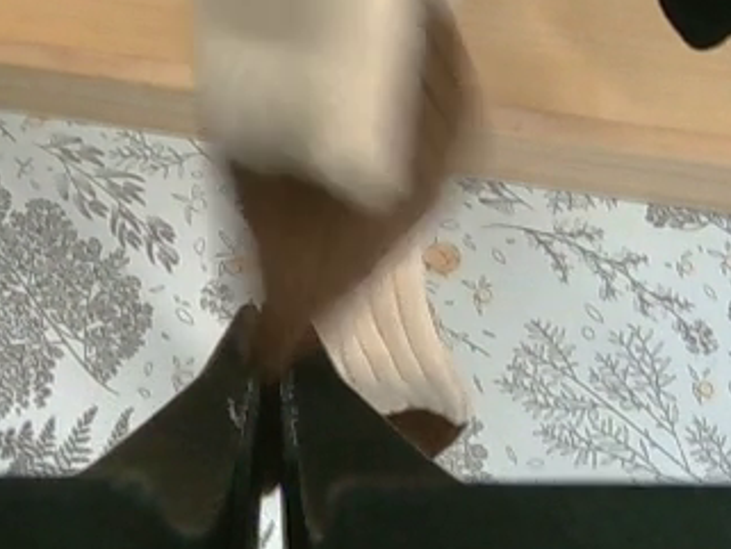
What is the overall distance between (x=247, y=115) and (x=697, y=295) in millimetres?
411

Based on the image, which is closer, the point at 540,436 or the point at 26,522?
the point at 26,522

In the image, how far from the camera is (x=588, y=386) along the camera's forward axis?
18.24 inches

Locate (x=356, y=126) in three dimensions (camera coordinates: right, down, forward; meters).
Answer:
(-0.001, -0.021, 0.126)

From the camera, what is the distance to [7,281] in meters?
0.455

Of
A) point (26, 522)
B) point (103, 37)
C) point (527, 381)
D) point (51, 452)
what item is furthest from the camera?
point (103, 37)

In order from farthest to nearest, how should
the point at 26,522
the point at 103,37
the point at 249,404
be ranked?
the point at 103,37
the point at 249,404
the point at 26,522

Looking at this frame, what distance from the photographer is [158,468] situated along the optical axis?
8.3 centimetres

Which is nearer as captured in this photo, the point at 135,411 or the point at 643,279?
the point at 135,411

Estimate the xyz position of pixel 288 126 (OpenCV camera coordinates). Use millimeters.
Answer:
(-11, -20, 122)

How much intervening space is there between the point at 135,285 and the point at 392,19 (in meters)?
0.356

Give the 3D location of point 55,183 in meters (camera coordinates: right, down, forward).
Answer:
(-0.170, -0.050, 0.475)

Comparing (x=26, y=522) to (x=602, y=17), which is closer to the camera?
(x=26, y=522)

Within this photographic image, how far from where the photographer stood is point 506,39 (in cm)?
52.1

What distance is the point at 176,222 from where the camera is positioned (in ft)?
1.553

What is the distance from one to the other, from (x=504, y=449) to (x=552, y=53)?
22.8cm

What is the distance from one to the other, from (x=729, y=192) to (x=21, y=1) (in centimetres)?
41.0

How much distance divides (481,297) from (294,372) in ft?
1.202

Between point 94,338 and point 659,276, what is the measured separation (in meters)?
0.295

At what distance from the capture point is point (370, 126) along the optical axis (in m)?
0.127

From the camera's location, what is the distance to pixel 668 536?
35mm

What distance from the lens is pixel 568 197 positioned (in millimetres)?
497

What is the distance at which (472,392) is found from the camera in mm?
457
